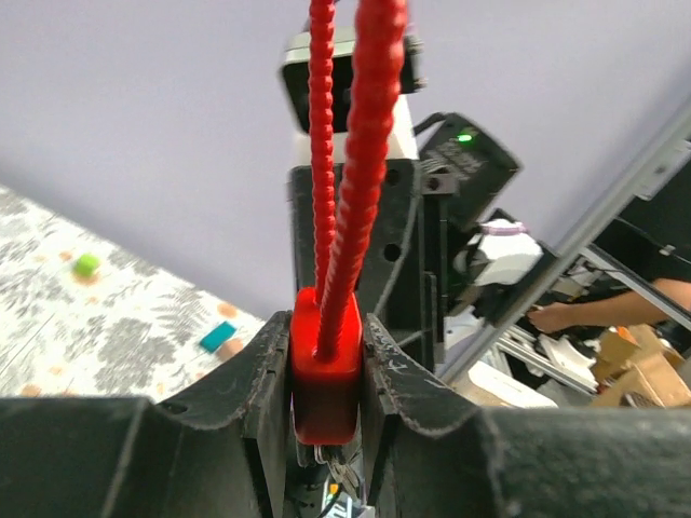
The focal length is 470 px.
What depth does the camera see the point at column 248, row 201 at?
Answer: 81.1 centimetres
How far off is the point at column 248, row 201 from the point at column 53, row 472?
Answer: 80.3 centimetres
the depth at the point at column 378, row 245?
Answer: 19.2 centimetres
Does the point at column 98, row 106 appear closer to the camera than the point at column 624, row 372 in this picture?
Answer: yes
